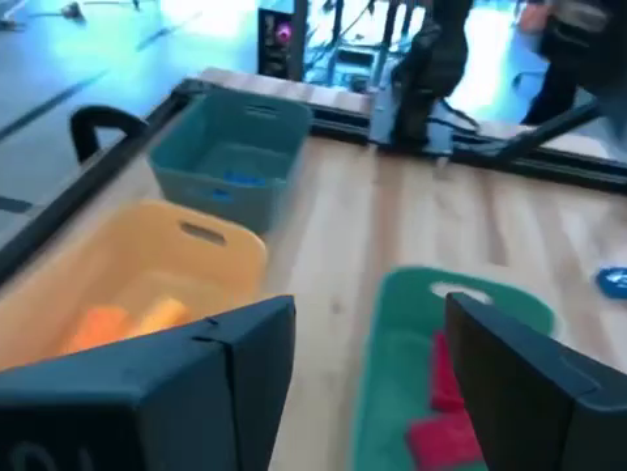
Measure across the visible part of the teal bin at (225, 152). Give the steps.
Physical span ≈ 16.9 cm
Edges: (166, 131), (294, 173)
Span in pixels = √((294 - 166)² + (173 - 131)²) = 135 px
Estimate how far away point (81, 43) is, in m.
2.845
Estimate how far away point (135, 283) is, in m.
0.398
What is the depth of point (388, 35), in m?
2.690
